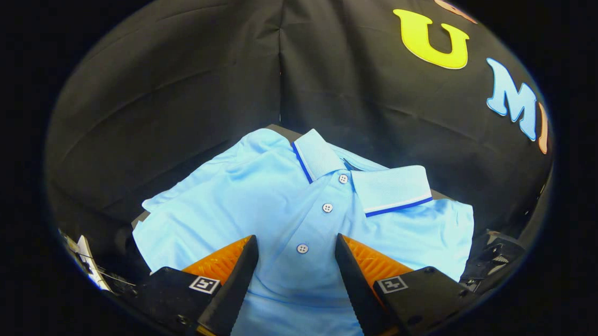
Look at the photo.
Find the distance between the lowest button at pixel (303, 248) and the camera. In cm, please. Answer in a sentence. From where the picture was taken, the lowest button at pixel (303, 248) is about 12.4 centimetres away.
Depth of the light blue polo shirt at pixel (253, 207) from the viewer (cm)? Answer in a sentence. In camera coordinates, the light blue polo shirt at pixel (253, 207) has a depth of 16.2 centimetres.
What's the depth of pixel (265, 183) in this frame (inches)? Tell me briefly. The depth of pixel (265, 183) is 7.4 inches.
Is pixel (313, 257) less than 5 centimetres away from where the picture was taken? no
